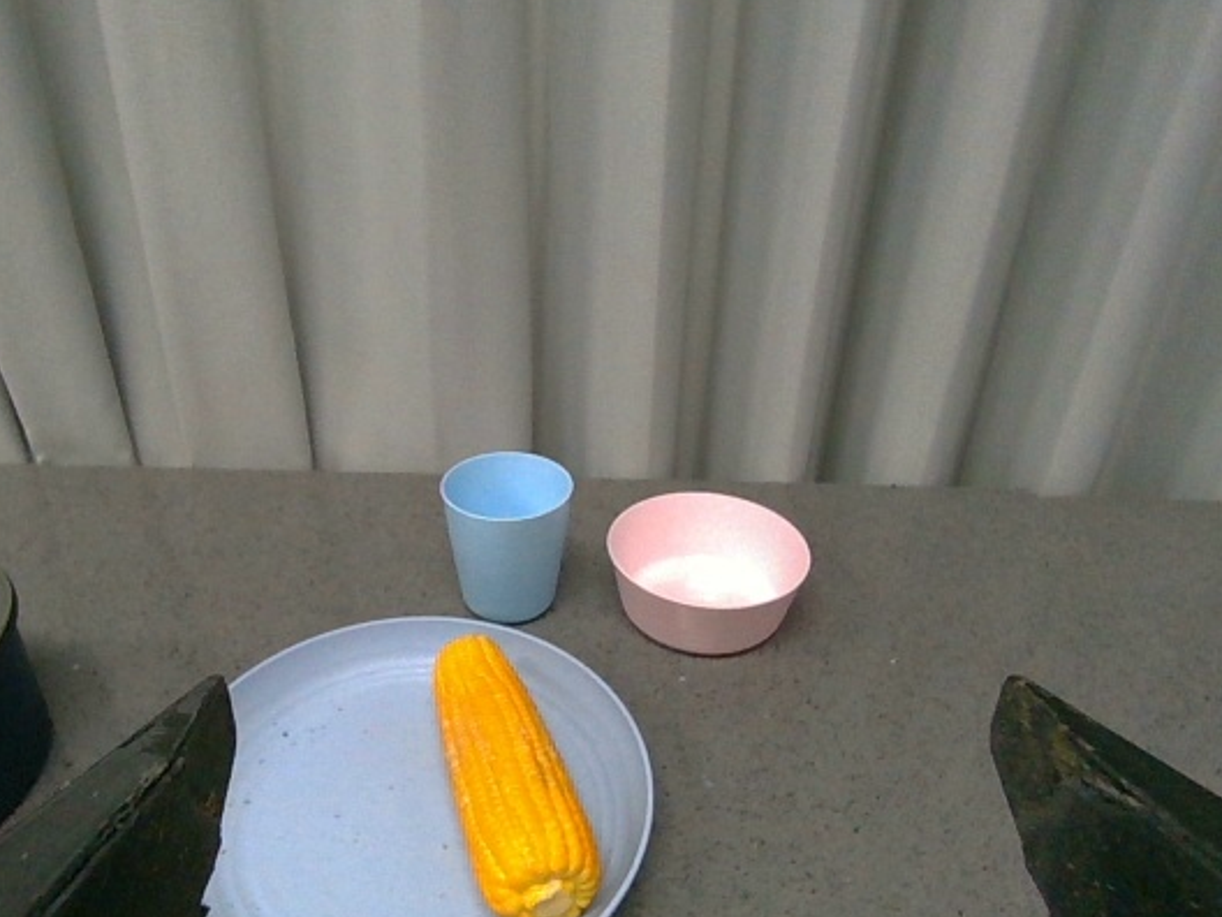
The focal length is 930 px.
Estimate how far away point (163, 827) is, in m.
0.08
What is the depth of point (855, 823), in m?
0.43
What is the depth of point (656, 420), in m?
0.70
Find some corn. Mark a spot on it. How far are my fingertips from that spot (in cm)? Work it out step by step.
Where the fingertips would meet: pixel (592, 700), depth ≈ 10.0 cm
Corn: pixel (512, 776), depth ≈ 39.1 cm
Ahead = object depth - fingertip depth = 39.1 - 10.0 = 29.1 cm
Right of the fingertips ≈ -1.1 cm
Down from the fingertips ≈ 9.8 cm
Distance = √(ahead² + right² + down²) = √(29.1² + (-1.1)² + 9.8²) = 30.7 cm
